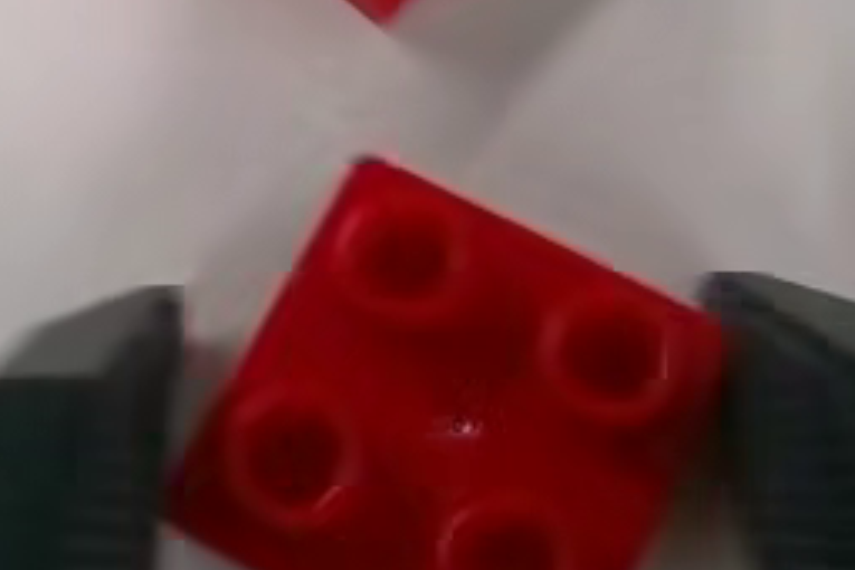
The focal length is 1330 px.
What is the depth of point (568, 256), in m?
0.097
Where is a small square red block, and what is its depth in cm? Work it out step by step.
Position in the image: (454, 437)
Opposite edges: (258, 330), (652, 540)
Size in the image = sqrt((652 - 258)**2 + (540 - 330)**2) = 446 px
Physical size ~ 3.1 cm
Distance = focal length * physical size / size in the image = 1330 * 3.1 / 446 = 9.2 cm
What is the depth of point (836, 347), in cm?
8.3
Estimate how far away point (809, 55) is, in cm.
11.7
